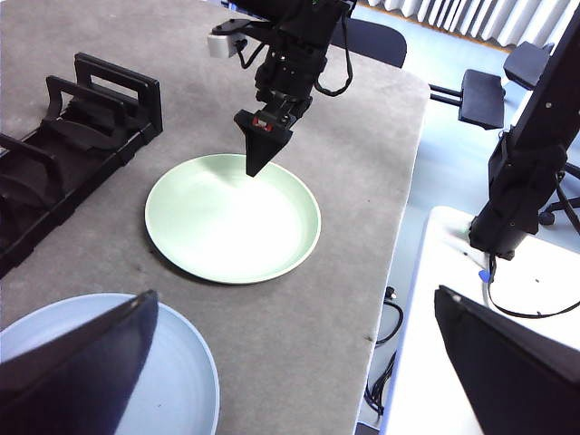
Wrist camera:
- distance left right from fingers to the blue plate located at (172, 381)? A rough figure will do. Tell me briefly.
- Best guess: 0.11 meters left.
- Left or right: which way must the jaws travel to line up with the green plate located at (230, 217)? Tell me briefly.
- Left, that's it.
- From the fingertips, how far forward (along the gripper axis) is the green plate located at (230, 217)? A rough figure will do. Tell me briefly.
- 0.36 meters.
- Is the black stand located at (526, 181) positioned to the left or right of the gripper in this frame? Tell me briefly.
- Right for the black stand located at (526, 181).
